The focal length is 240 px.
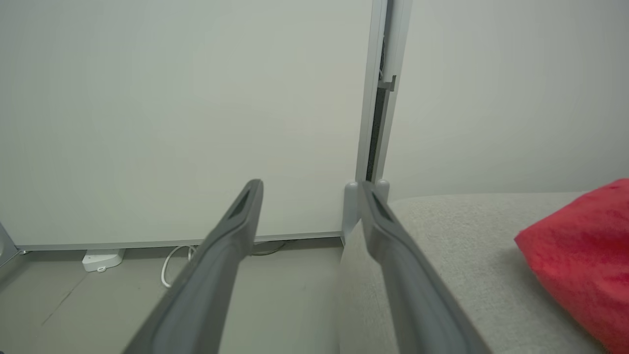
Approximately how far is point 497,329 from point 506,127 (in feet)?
1.995

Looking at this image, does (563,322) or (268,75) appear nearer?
(563,322)

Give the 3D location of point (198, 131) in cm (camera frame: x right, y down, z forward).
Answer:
(-25.1, -9.6, 52.8)

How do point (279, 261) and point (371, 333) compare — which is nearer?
point (371, 333)

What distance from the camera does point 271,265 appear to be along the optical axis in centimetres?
68.9

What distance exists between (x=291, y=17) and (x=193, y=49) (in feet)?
0.647

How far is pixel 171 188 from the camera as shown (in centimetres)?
58.2

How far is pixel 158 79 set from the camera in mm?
473

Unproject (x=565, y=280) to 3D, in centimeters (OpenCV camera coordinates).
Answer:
(18.6, 7.8, 16.6)

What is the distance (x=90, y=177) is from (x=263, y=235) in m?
0.436

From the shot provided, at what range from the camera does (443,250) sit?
0.259 meters

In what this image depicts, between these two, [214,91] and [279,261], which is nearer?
[214,91]

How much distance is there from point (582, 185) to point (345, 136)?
0.816m

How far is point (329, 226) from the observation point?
2.269 feet

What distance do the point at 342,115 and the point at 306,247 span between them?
0.430 metres

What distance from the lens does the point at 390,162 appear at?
62.4 centimetres

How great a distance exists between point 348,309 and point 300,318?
0.940 feet

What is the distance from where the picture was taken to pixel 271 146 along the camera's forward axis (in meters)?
0.562

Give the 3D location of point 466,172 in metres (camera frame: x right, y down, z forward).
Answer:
(0.427, -0.006, 0.662)

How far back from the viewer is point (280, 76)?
495mm

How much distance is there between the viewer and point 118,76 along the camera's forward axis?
462 millimetres

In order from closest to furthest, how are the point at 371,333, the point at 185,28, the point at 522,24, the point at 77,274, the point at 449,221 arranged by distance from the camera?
1. the point at 371,333
2. the point at 449,221
3. the point at 185,28
4. the point at 522,24
5. the point at 77,274

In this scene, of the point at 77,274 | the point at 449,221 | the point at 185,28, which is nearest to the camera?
the point at 449,221
